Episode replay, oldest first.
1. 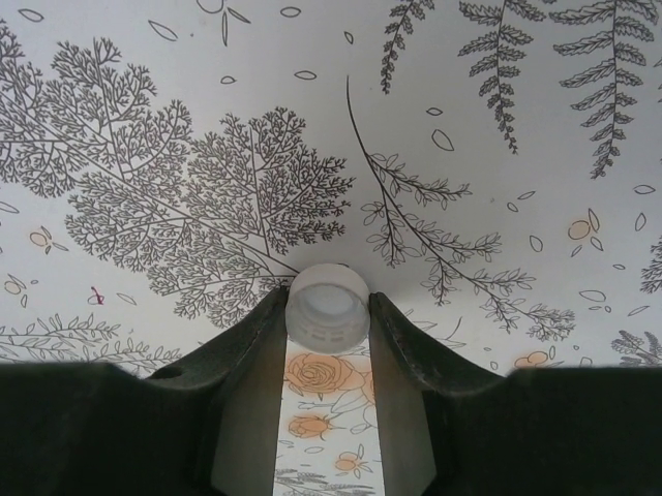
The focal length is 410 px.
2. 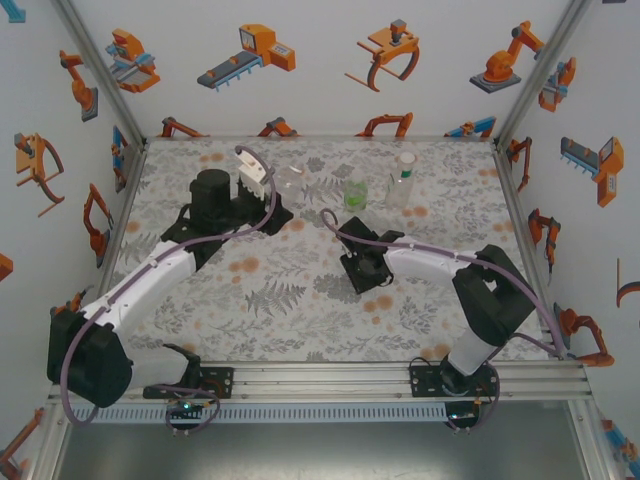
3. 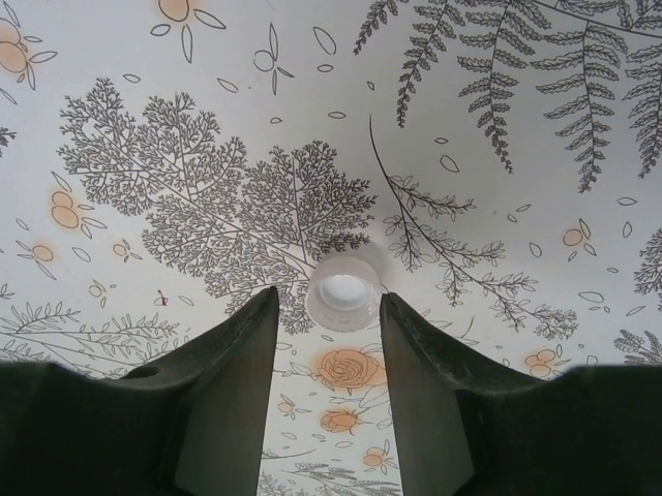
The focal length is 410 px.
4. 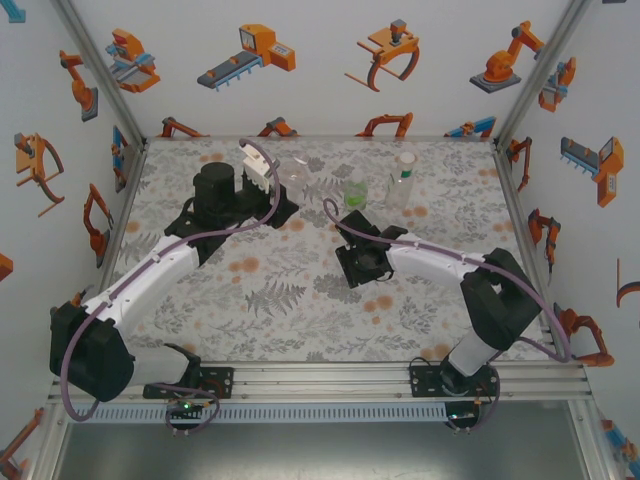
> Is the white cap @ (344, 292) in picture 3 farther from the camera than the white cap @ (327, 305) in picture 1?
yes
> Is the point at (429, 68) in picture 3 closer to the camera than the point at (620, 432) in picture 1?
no
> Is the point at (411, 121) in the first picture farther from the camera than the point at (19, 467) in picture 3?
yes
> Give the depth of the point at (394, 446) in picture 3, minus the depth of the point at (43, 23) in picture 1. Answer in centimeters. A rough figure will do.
12 cm
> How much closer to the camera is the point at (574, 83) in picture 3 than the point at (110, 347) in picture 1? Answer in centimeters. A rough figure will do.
4 cm
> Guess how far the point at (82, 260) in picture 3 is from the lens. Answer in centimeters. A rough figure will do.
about 18 cm
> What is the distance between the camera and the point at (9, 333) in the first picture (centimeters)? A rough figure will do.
about 16 cm
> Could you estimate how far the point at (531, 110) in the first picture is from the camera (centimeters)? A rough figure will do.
about 11 cm
